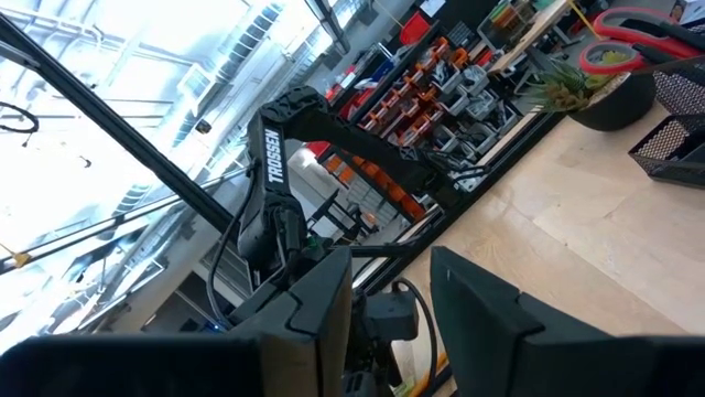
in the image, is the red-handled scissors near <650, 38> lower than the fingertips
no
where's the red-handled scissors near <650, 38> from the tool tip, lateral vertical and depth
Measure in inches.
10.4 right / 3.2 up / 10.3 forward
